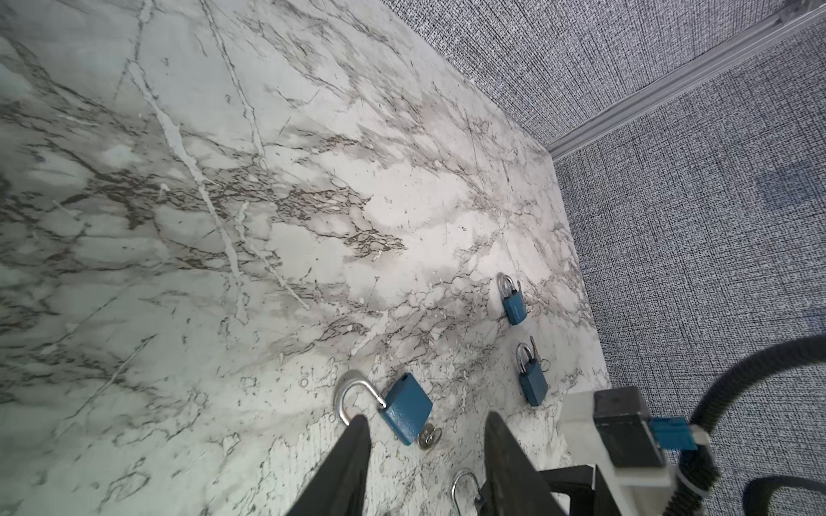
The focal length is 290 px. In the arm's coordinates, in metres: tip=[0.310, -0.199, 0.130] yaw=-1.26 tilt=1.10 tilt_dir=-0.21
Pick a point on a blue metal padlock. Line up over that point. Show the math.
Blue metal padlock: pixel (531, 377)
Spot straight below the gripper: (423, 431)
Offset right in the image ≈ 0.299 m
Offset up in the image ≈ 0.034 m
Image right, in the arm's axes = (cos(yaw), sin(yaw)) = (cos(-1.26), sin(-1.26)) = (0.306, -0.952)
Image up, in the arm's axes = (-sin(yaw), cos(yaw)) = (0.952, 0.306)
Move = offset right × image right + offset up × image up = 0.299 × (0.306, -0.952) + 0.034 × (0.952, 0.306) = (0.124, -0.274) m
Target = tip + move = (0.310, -0.199) + (0.124, -0.274) = (0.434, -0.473) m
Distance to move = √(0.124² + (-0.274)²) = 0.301 m
Lined up before moving (within 0.02 m)? 0.301 ≥ 0.02, so no
